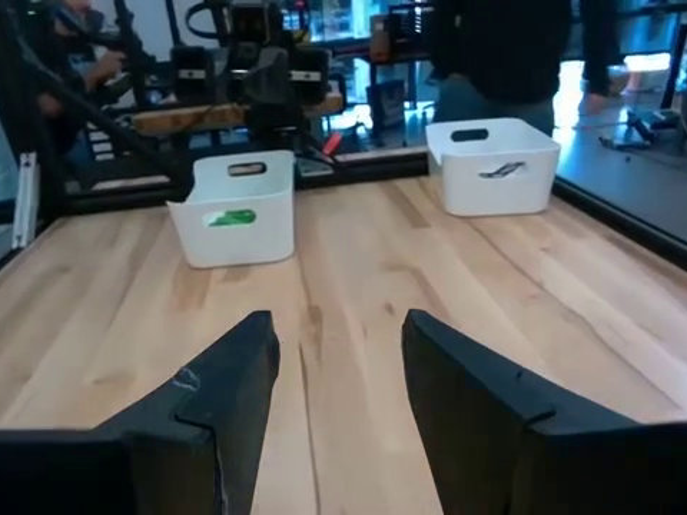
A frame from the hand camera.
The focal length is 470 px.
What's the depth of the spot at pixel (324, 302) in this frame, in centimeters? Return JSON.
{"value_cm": 44.0}
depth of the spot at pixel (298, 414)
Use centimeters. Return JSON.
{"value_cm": 31.3}
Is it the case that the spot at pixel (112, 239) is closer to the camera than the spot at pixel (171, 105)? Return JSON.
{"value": true}
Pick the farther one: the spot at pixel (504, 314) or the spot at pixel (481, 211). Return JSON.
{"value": "spot at pixel (481, 211)"}
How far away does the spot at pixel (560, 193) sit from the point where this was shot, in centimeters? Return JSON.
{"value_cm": 64.2}
